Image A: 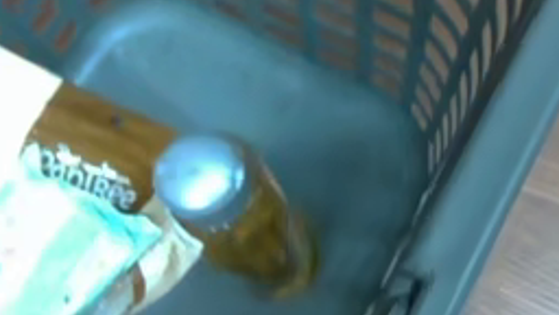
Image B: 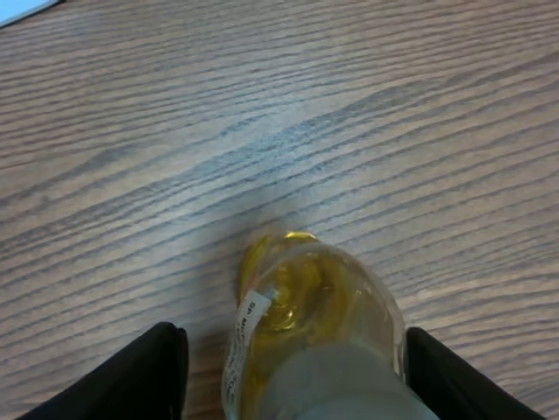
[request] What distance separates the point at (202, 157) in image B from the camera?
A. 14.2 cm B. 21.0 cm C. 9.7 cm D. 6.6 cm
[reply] B
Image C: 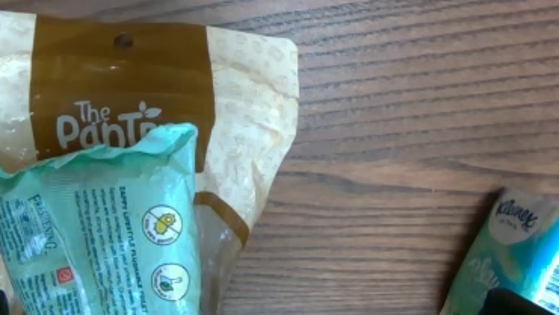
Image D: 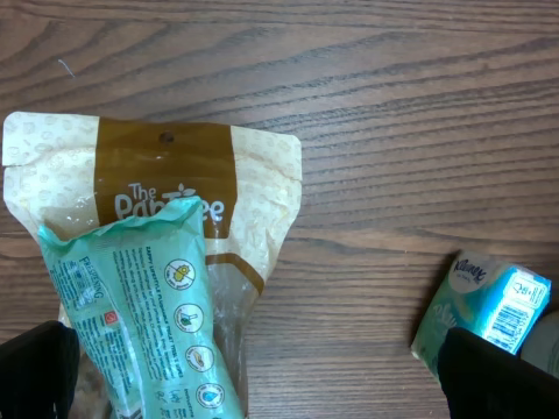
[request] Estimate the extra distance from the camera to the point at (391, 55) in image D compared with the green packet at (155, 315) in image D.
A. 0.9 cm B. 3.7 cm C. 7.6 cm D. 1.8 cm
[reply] C
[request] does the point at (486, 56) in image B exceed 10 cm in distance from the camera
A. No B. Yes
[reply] B
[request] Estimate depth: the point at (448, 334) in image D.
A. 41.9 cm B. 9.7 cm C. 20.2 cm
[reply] B
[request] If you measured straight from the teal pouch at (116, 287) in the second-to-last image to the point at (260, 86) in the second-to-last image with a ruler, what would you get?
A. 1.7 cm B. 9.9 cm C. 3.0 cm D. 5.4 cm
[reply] B
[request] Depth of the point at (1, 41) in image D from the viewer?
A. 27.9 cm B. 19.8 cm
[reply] B
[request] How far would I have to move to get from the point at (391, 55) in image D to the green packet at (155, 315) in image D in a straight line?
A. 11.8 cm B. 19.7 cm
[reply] B
